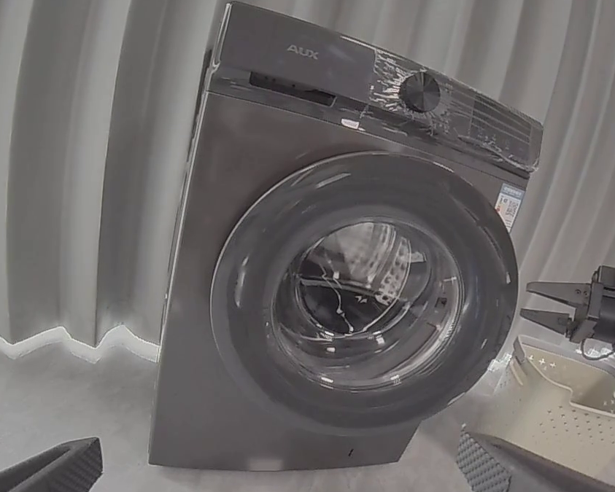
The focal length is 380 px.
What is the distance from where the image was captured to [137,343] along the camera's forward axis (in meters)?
1.02

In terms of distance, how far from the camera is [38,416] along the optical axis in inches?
26.26

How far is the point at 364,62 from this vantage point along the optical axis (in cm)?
49.6

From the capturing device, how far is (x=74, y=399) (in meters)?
0.76

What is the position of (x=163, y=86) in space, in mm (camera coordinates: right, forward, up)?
(-332, 806, 376)

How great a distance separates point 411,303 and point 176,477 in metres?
0.58

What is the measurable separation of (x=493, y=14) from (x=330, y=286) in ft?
3.22

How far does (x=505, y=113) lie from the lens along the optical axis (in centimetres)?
59.3

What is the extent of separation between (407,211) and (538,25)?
101.9 cm

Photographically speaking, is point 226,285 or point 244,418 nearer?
point 226,285

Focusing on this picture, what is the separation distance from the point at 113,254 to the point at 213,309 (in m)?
0.51

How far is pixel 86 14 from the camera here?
68.1 cm

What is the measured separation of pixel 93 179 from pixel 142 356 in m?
0.52

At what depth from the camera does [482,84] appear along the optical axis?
1.04 m

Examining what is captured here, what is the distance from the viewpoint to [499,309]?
59.5 centimetres

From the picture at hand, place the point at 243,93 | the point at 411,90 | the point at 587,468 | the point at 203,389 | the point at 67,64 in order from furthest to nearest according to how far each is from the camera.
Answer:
the point at 587,468, the point at 67,64, the point at 203,389, the point at 411,90, the point at 243,93

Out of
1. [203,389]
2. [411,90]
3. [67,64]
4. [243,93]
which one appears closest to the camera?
[243,93]

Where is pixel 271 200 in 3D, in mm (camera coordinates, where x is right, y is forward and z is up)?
(-48, 500, 61)

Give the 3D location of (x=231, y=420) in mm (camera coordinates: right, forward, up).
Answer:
(-137, 657, -325)

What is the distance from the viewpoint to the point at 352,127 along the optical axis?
52.3 cm

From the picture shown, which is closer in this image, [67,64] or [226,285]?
[226,285]

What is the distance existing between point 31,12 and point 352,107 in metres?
0.70

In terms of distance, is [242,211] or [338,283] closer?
[242,211]
